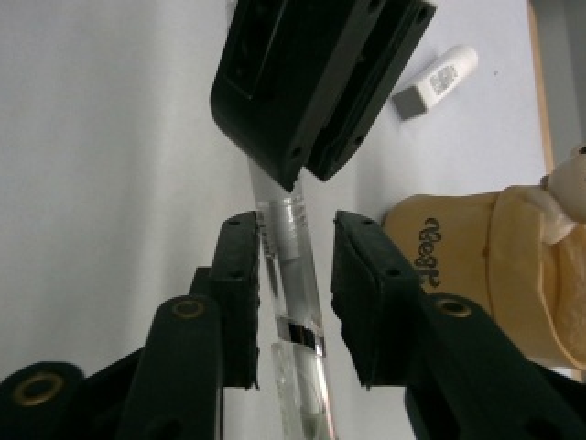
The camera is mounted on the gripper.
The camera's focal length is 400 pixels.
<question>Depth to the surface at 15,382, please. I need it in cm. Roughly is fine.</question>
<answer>Around 5cm.</answer>
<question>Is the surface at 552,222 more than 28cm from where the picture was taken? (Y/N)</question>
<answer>N</answer>
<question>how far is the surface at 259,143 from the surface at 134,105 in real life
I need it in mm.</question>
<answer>That's roughly 85mm.</answer>
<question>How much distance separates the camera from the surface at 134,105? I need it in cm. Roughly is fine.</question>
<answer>Its depth is about 14cm.</answer>
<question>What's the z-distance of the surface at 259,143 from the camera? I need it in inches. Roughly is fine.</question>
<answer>Close to 3in.</answer>
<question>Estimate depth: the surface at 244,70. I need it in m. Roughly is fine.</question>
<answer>Its depth is about 0.07m.</answer>
